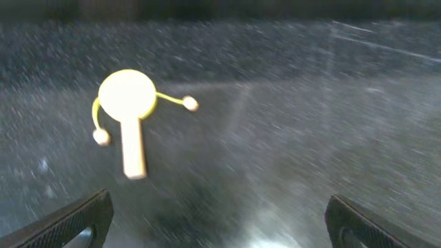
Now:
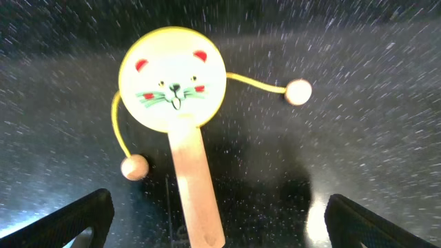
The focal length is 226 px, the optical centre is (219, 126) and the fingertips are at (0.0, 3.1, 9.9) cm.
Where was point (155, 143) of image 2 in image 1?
[113, 129]
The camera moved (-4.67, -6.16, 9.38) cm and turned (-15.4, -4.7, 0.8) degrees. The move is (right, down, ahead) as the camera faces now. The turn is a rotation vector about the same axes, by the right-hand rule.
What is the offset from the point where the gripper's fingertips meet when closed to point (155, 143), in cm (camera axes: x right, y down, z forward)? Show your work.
In image 1: (113, 129)
Lens distortion: small
Corrected for the turn = (113, 129) rotated by (15.4, 4.7, -0.8) degrees = (132, 69)
Shift in y = 69 - 143 = -74 px
Pixels from centre = 69 - 126 = -57 px
Depth = (focal length × move down - pixels from centre × move ahead) / shift = (226 × (-6.16) - (-57) × 9.38) / (-74) = (-1392.16 - (-534.66)) / (-74) = -857.5 / (-74) = 11.6 cm
Right of the camera = (x - centre x) × depth / focal length = (155 - 219) × 11.6 / 226 = -3.3 cm
Down from the camera = (y - centre y) × depth / focal length = (143 - 126) × 11.6 / 226 = 0.9 cm
Offset = (right, down, depth) - fingertips = (-3.3, 0.9, 11.6) - (0.0, 3.1, 9.9) = (-3.3, -2.2, 1.7) cm
Between the fingers? no
